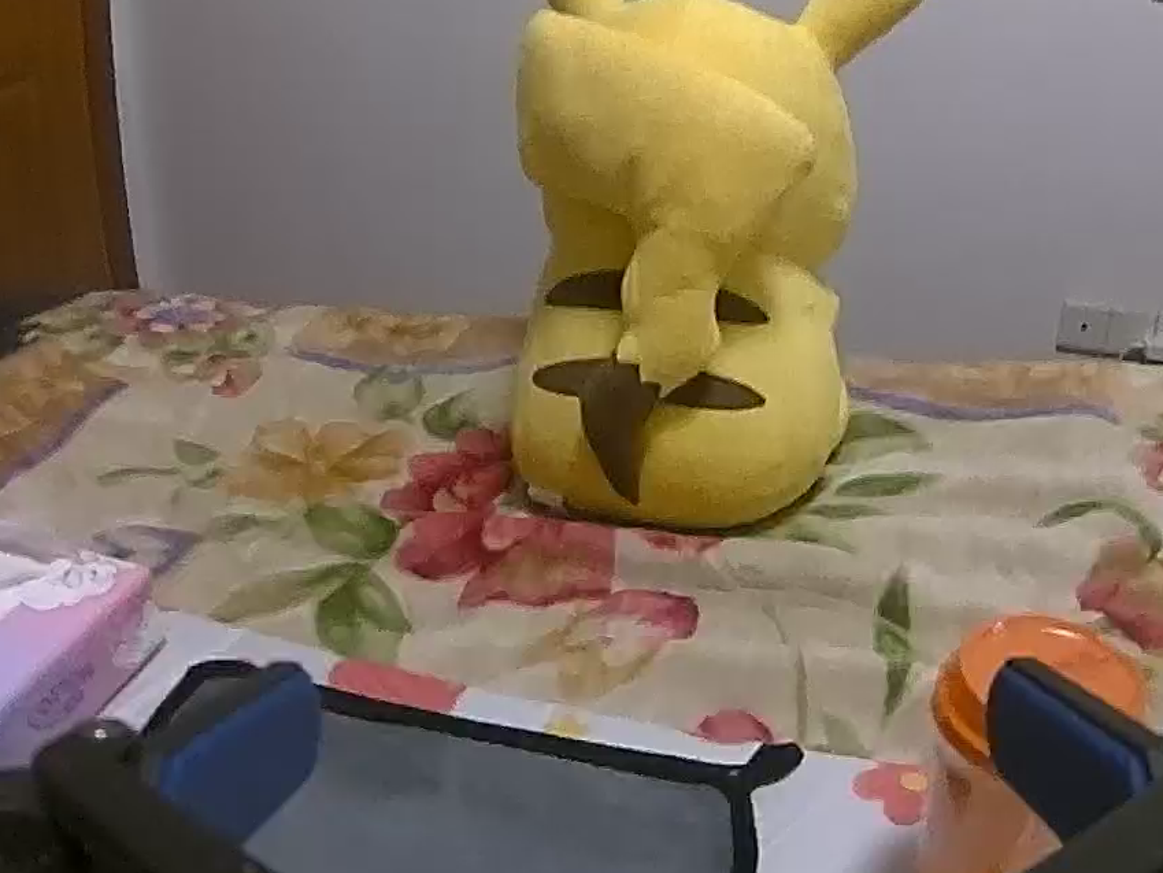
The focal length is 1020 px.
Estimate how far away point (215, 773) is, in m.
0.097
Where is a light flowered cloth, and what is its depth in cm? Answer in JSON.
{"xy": [307, 474], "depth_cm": 77.8}
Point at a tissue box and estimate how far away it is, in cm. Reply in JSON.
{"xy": [40, 672], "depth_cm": 42.7}
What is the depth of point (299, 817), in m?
0.418
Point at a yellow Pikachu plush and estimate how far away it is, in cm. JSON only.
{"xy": [680, 122], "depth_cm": 59.2}
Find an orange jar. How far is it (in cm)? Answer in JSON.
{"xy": [984, 833], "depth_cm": 33.9}
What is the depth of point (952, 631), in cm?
60.8
